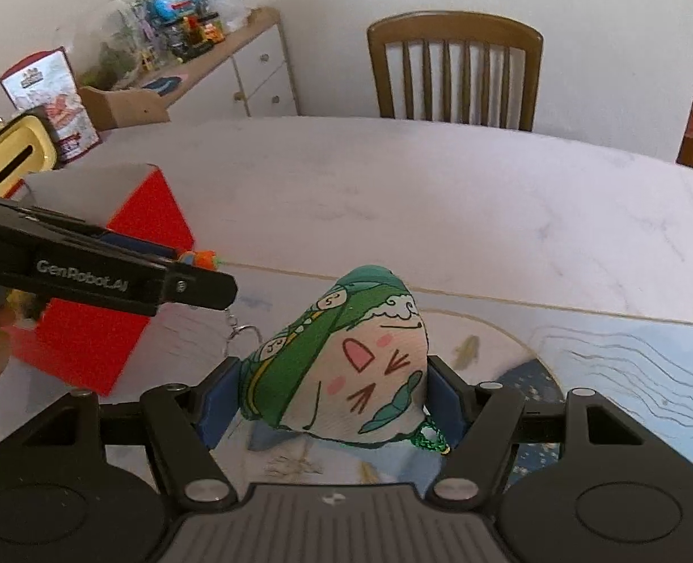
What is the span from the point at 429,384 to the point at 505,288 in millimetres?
266

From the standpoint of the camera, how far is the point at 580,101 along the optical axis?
3.347 feet

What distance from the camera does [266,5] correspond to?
1058 millimetres

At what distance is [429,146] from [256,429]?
1.300 feet

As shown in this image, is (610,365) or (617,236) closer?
(610,365)

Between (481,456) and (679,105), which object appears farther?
(679,105)

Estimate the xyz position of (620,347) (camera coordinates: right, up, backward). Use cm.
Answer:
(23.0, -5.8, -30.1)

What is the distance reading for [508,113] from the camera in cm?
102.7

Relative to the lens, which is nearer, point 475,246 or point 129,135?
point 475,246

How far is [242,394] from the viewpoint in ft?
0.423

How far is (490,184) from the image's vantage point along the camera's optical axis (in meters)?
0.455

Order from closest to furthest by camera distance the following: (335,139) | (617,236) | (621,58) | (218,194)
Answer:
1. (617,236)
2. (218,194)
3. (335,139)
4. (621,58)

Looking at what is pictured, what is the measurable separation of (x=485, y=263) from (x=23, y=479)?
1.260 feet

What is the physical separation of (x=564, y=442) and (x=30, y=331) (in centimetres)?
34.0

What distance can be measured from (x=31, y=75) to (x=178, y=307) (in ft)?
1.940

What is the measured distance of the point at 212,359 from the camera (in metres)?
0.352

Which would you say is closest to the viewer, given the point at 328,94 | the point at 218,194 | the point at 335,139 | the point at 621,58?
the point at 218,194

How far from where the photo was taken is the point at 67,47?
2.221 feet

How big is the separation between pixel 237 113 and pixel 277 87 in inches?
9.37

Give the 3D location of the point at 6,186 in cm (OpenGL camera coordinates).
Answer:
(-59.1, 15.9, -55.1)

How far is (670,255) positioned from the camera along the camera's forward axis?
0.352 metres

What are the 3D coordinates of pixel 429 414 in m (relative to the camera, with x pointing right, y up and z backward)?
(0.025, -0.039, -0.121)

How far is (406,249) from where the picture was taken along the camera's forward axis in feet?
1.336
